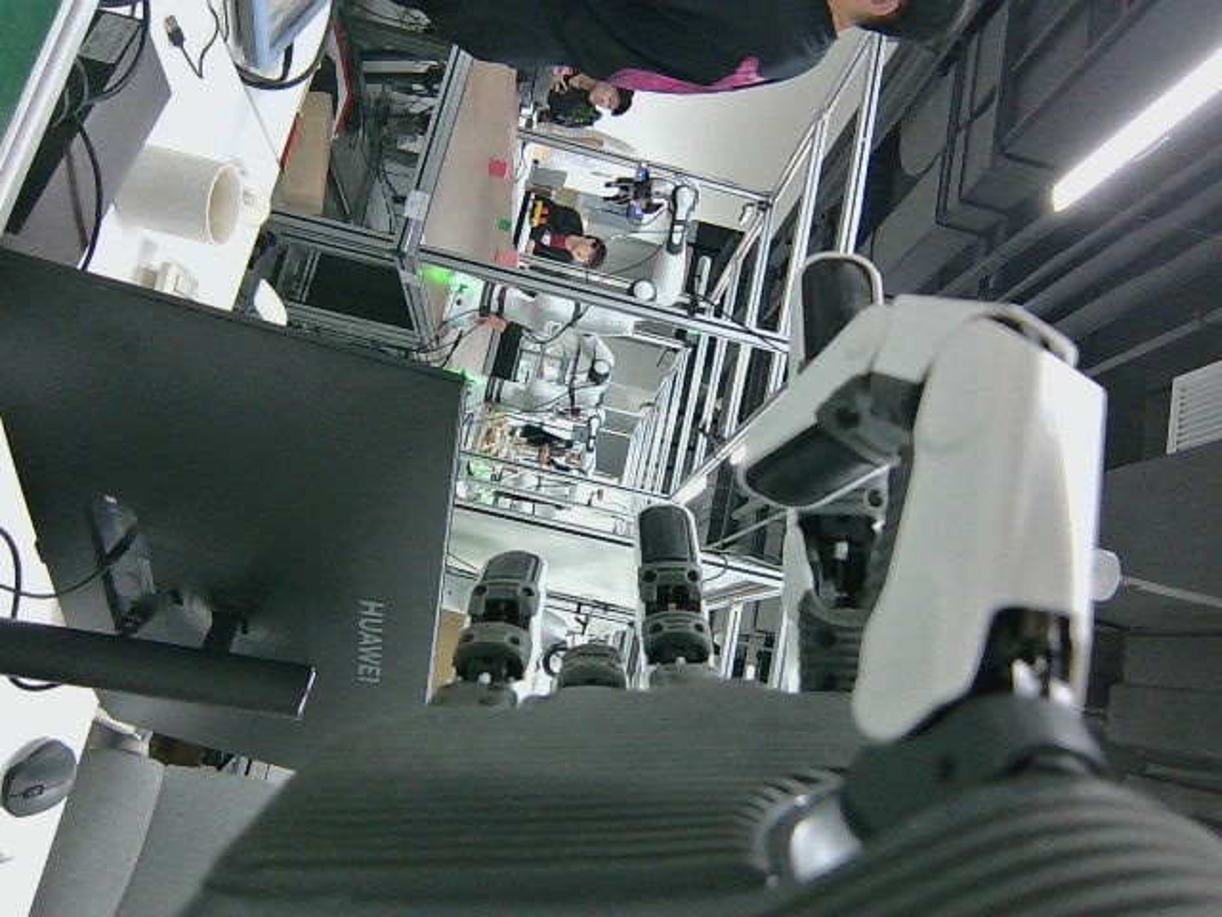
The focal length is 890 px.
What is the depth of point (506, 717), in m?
0.202
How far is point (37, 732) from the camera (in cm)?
96.3
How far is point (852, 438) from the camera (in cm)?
22.7
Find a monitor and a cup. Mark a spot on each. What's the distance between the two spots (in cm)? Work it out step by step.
Monitor: pixel (277, 459), depth ≈ 59.7 cm
Cup: pixel (176, 191), depth ≈ 86.3 cm
Difference in the image plane ≈ 33.0 cm
Depth difference = 86.3 − 59.7 = 26.6 cm
Straight-line distance = √(difference in the image plane² + depth difference²) = √(33.0² + 26.6²) = 42.4 cm
